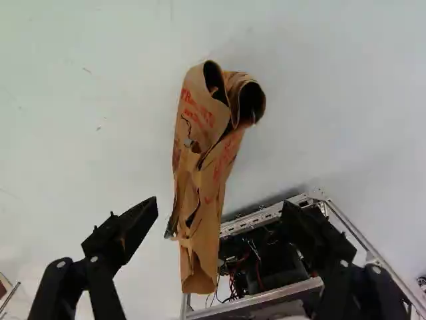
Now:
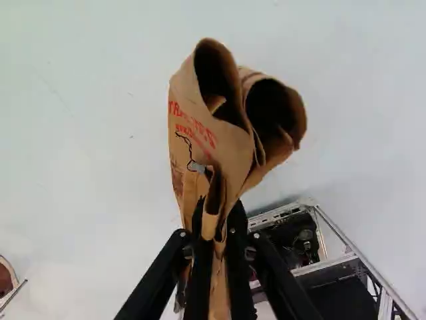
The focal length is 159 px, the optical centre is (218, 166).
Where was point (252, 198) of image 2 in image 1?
[252, 189]
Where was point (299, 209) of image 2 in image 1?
[307, 203]
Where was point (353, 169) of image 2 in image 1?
[370, 153]
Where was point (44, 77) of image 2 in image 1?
out of view
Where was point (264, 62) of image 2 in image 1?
[271, 14]
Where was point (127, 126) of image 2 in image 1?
[90, 114]
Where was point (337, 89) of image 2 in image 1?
[364, 53]
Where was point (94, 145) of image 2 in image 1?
[53, 140]
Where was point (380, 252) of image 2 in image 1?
[383, 234]
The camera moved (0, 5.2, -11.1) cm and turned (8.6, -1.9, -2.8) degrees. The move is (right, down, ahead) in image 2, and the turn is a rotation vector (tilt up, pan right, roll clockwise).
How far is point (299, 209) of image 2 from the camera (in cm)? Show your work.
In image 1: (307, 203)
Lens distortion: small
Without the rotation = (307, 203) rotated by (-8.6, 1.9, 2.8) degrees = (316, 235)
Shift in y = 235 - 209 = 26 px
Pixels from centre = 235 - 166 = 69 px
Depth = (focal length * move down - pixels from centre * move ahead) / shift = (159 * 5.2 - 69 * (-11.1)) / 26 = (826.8 - (-765.9)) / 26 = 1592.7 / 26 = 61.3 cm
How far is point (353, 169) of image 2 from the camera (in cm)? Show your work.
In image 1: (370, 153)
Lens distortion: small
Without the rotation = (370, 153) rotated by (-8.6, 1.9, 2.8) degrees = (381, 185)
Shift in x = 381 - 353 = 28 px
Pixels from centre = 381 - 218 = 163 px
Depth = (focal length * move right - pixels from centre * move ahead) / shift = (159 * 0 - 163 * (-11.1)) / 28 = (0 - (-1809.3)) / 28 = 1809.3 / 28 = 64.6 cm
